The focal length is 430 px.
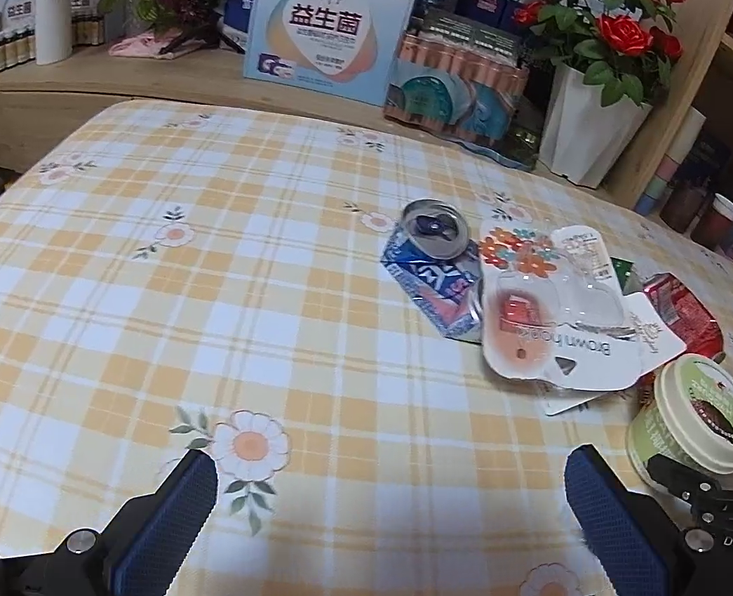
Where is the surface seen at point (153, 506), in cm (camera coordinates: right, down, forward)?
(-4.7, 4.4, 7.8)

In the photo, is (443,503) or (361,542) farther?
(443,503)

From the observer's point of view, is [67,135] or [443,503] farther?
[67,135]

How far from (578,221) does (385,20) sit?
441 millimetres

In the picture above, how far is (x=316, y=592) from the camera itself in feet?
0.501

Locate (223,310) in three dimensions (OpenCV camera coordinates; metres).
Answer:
(-0.089, 0.007, 0.257)

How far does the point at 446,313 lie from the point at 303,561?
0.184m

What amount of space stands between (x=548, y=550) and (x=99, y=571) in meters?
0.210

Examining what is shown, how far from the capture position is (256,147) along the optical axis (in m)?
0.429

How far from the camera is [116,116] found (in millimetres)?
440

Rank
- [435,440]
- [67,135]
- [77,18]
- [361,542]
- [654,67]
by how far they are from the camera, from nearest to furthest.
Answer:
[361,542]
[435,440]
[654,67]
[67,135]
[77,18]

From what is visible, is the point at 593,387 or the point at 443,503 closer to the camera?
the point at 443,503

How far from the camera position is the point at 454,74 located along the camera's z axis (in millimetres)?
574

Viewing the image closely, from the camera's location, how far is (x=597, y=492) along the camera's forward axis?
87 millimetres

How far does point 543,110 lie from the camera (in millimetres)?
796

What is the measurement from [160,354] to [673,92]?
0.762 m

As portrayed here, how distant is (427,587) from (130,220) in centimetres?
32.0

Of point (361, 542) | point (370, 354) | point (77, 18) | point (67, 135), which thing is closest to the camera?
point (361, 542)

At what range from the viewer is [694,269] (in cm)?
50.5

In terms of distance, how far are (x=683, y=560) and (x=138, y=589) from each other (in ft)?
0.349

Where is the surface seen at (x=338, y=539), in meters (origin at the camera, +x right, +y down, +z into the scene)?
(-0.014, 0.108, 0.173)

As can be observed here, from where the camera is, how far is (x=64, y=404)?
7.24 inches

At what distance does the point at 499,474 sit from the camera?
21.5 centimetres
